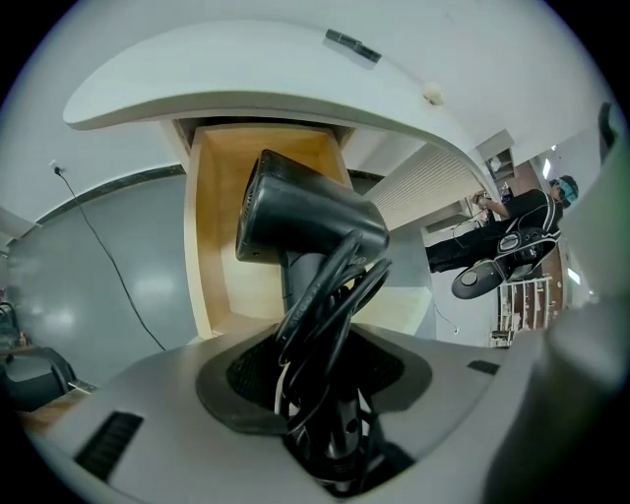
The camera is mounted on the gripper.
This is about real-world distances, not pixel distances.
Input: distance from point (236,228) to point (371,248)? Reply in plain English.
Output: Measured in 3D, the distance from point (236,228) to point (371,248) is 21.4 cm.
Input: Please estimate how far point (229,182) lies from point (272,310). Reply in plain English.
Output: The vector from point (229,182) to point (272,310) has a length of 23.6 cm.
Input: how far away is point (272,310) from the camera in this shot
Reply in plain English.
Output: The camera sees point (272,310) at a depth of 22.7 cm.
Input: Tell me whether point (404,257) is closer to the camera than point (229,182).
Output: Nope.
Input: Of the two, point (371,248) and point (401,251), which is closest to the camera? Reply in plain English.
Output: Looking at point (371,248) and point (401,251), the camera sits closer to point (371,248).
